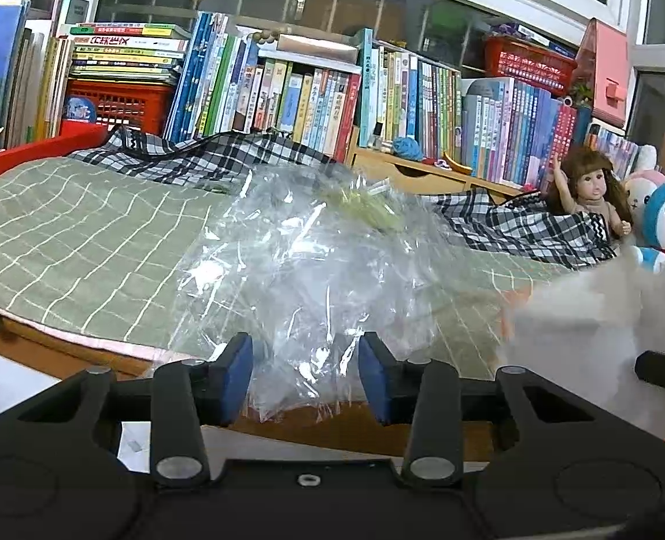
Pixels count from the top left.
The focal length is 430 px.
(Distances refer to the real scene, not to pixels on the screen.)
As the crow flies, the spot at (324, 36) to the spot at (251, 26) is 0.190m.
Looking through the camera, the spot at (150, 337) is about 0.274m away.
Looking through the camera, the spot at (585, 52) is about 0.832m away.
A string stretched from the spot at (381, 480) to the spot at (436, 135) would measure 0.901m.
